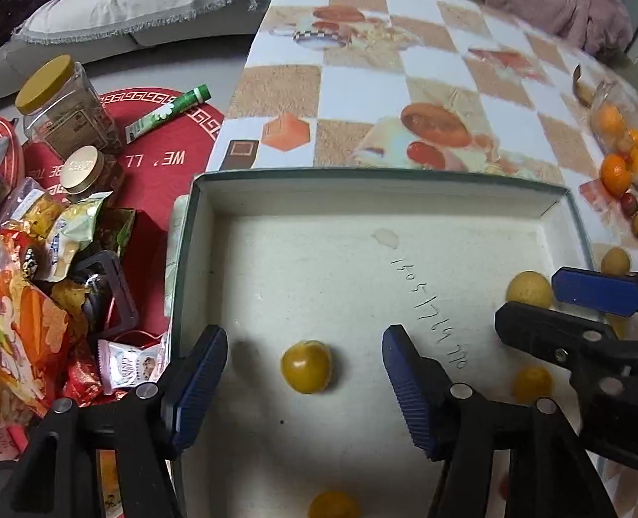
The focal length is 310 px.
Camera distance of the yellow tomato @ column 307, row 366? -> Approx. 0.113m
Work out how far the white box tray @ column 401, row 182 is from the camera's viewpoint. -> Approx. 0.135m
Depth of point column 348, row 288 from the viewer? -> Approx. 0.143m
